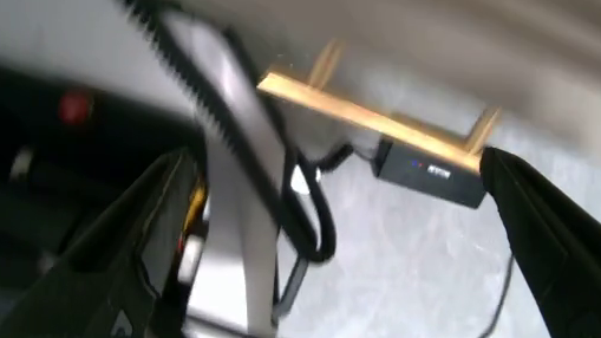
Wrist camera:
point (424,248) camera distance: 76.7 centimeters
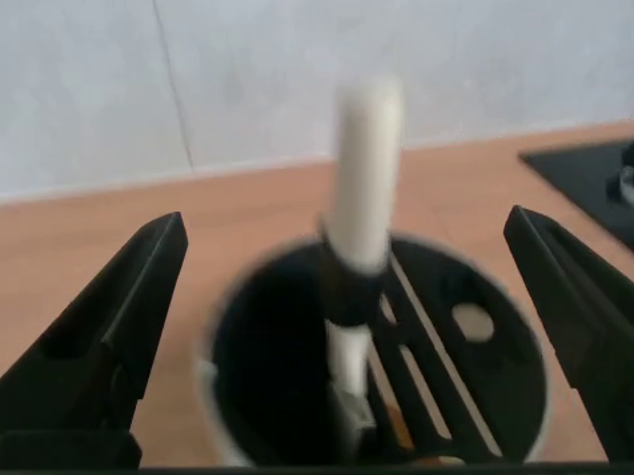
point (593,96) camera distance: 66.9 centimeters
